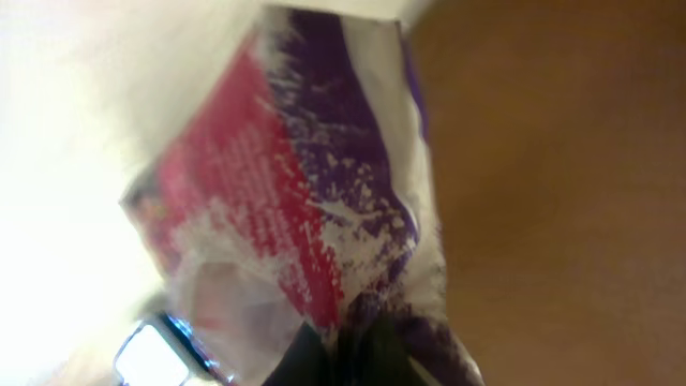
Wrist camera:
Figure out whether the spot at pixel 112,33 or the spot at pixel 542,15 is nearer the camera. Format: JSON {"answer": "spot at pixel 112,33"}
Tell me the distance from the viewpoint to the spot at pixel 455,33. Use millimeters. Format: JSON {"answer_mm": 296}
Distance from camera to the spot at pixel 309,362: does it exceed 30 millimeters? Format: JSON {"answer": true}
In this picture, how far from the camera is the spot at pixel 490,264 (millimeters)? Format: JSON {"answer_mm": 269}
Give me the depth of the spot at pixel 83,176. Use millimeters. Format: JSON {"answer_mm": 252}
